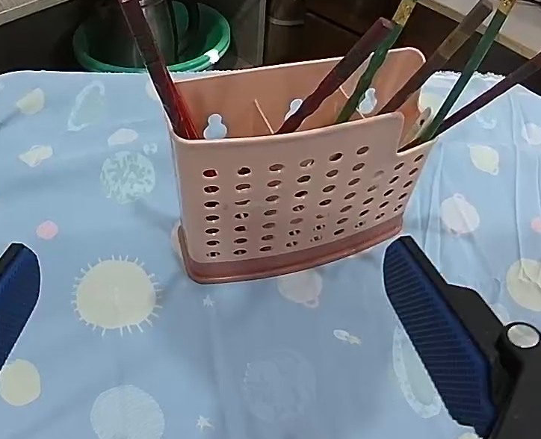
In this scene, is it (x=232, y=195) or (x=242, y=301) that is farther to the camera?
(x=242, y=301)

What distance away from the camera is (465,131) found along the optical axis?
0.461 meters

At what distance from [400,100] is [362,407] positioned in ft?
0.665

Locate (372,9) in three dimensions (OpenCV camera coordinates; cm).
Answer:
(22.4, -42.4, 86.9)

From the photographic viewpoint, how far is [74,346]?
11.94 inches

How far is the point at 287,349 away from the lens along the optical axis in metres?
0.321

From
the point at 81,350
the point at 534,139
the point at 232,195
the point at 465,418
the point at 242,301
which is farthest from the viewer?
the point at 534,139

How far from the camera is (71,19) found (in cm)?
87.8

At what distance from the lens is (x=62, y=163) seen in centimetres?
40.2

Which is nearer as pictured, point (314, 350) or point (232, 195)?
point (232, 195)

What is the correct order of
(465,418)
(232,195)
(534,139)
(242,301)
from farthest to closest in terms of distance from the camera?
1. (534,139)
2. (242,301)
3. (232,195)
4. (465,418)

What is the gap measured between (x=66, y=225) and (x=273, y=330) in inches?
7.58

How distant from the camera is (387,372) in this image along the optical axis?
12.33 inches

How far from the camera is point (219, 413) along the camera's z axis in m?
0.288

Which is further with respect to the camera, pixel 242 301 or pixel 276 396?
pixel 242 301

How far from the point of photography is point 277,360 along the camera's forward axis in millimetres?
315

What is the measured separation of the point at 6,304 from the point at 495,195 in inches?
16.81

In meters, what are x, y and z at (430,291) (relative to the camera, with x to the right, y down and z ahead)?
(0.036, 0.017, 0.099)

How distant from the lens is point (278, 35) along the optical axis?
3.459ft

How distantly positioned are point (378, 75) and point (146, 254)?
0.743ft

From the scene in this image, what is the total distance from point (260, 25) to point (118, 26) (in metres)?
0.317

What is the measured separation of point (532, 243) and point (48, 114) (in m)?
0.503

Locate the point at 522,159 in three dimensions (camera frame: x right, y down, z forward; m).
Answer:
(0.269, -0.048, 0.435)
